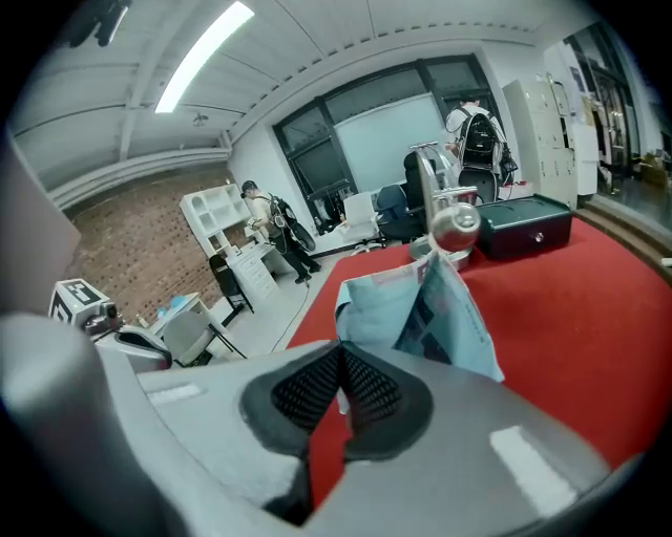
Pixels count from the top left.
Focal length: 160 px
Which of these is closer to the viewer: the surface at (202, 304) or the surface at (211, 162)?
A. the surface at (202, 304)
B. the surface at (211, 162)
A
Which of these is closer to the viewer: the surface at (468, 207) or the surface at (263, 240)?
A. the surface at (468, 207)
B. the surface at (263, 240)
A
Which of these is closer to the viewer: the surface at (392, 134) or the surface at (307, 166)?
A. the surface at (307, 166)
B. the surface at (392, 134)
B
The surface at (263, 240) from the surface at (468, 207), distance?
A. 2.1 m
B. 3.0 m
C. 4.3 m
B
dist the surface at (307, 166) to the surface at (202, 304)?
A. 1.8 m
B. 2.6 m
B
Find the depth of the surface at (246, 168).
A. 2.4 m
B. 4.2 m
A
So how far is the surface at (211, 162) from the surface at (392, 134)?
A. 3.1 m
B. 5.7 m
A
